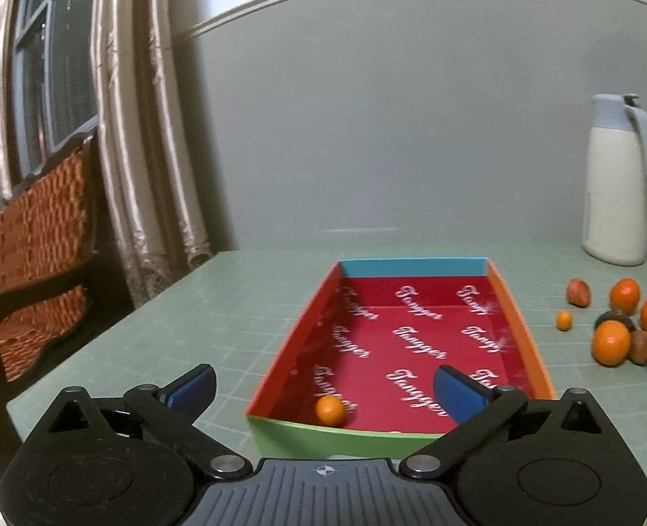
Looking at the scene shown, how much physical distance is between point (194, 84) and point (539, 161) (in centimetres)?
73.3

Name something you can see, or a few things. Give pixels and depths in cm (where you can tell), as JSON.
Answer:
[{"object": "wicker chair", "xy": [37, 247]}, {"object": "shallow box", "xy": [522, 323], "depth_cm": 20.2}]

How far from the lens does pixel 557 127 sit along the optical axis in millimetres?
443

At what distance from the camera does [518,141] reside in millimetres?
481

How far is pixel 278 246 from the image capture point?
0.71m

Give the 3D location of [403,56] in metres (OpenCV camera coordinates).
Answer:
(0.141, -0.371, 0.501)

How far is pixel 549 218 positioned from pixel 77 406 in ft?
2.15

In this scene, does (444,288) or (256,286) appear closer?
(444,288)

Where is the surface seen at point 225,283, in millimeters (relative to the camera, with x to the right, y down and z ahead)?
(-156, 31, 515)

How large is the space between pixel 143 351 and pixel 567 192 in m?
0.70

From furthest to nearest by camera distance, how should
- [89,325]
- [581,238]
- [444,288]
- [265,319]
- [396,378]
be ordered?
[89,325] > [581,238] > [265,319] > [444,288] > [396,378]

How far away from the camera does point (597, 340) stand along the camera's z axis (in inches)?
8.12

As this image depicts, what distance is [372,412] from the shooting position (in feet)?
0.72

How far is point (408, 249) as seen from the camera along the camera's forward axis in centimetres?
55.4

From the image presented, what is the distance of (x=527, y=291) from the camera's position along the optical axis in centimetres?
35.5

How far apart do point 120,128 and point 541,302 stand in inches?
30.80

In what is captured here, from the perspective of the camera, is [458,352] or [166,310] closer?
[458,352]

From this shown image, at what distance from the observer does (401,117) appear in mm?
544
